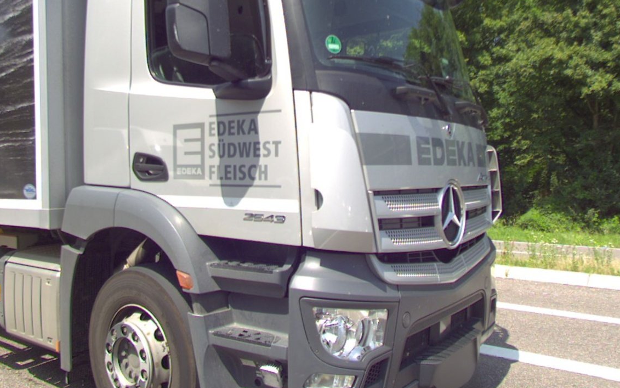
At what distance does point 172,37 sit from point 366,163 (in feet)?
5.02

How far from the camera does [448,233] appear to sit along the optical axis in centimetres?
298

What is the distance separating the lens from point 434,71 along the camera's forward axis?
9.86ft

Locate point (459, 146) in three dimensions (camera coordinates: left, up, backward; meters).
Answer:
(-0.80, 0.25, -3.03)

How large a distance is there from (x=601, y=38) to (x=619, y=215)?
21.1 feet

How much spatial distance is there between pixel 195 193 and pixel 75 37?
1499 millimetres

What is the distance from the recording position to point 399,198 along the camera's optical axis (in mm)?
2582

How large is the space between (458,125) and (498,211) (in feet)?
2.94

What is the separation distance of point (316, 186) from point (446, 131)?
0.98 m

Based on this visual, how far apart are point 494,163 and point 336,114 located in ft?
5.75

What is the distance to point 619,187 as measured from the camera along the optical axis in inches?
851

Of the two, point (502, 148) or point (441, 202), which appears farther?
point (502, 148)

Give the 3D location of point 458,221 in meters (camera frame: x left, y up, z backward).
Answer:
(-0.81, -0.15, -3.09)

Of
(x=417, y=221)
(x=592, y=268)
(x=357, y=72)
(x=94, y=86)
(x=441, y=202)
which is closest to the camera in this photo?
(x=357, y=72)

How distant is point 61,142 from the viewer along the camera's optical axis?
3346mm

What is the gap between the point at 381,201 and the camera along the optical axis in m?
2.45

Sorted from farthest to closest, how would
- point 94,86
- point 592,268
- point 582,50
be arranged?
point 582,50 → point 592,268 → point 94,86

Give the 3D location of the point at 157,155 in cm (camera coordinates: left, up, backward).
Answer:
(84, 21, -294)

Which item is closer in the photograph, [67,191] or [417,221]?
[417,221]

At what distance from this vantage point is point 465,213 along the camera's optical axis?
316 centimetres

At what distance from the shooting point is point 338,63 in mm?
2421

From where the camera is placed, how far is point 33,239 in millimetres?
4827

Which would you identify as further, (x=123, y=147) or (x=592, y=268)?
(x=592, y=268)
